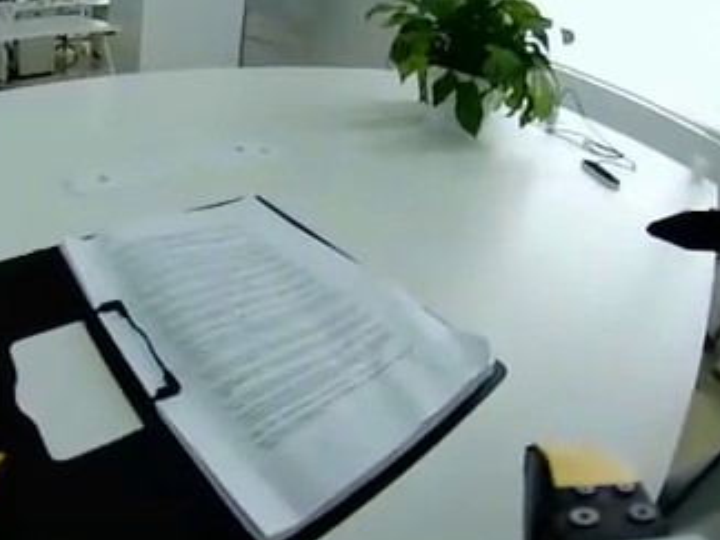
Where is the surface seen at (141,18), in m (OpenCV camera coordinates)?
(-1.225, -1.481, 2.229)

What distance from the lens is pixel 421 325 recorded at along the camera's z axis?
347mm

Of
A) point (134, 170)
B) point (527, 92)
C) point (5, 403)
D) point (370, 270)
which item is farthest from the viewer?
point (527, 92)

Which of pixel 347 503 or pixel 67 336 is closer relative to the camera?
pixel 347 503

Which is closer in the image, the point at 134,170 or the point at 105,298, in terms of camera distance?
the point at 105,298

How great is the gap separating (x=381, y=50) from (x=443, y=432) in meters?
2.885

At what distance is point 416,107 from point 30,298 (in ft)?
3.114

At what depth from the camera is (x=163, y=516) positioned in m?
0.193

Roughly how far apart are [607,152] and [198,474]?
1.334 m

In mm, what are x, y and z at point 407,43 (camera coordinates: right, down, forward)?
(111, -448, 858)

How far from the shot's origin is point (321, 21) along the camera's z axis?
295.1cm

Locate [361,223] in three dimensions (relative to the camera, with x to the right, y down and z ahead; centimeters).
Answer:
(0.2, -4.9, 49.6)

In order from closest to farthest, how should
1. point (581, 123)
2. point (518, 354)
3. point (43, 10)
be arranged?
point (518, 354)
point (581, 123)
point (43, 10)

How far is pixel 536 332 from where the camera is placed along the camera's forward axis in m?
0.397

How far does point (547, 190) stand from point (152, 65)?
2552 mm

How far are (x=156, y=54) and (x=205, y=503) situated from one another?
2.862 metres

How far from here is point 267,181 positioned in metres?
0.540

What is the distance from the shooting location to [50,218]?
14.93 inches

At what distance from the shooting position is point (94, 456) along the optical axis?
207 mm

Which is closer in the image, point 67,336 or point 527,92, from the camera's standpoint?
point 67,336

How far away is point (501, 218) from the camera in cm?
58.9

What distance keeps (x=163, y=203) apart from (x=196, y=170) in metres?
0.099

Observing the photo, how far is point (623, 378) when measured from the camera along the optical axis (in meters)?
0.364
